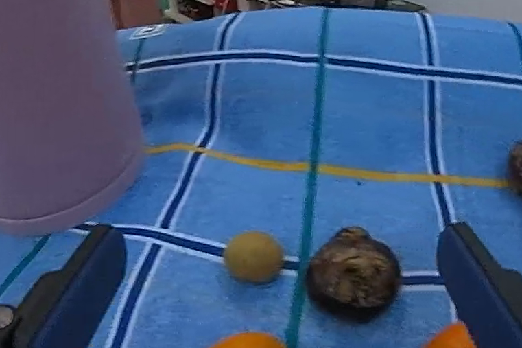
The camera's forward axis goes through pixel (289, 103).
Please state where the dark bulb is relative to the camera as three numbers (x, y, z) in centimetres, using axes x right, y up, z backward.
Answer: (3.1, -7.3, -16.6)
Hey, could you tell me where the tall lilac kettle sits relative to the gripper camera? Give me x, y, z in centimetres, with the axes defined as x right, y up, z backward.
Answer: (-12.8, 4.0, -16.8)
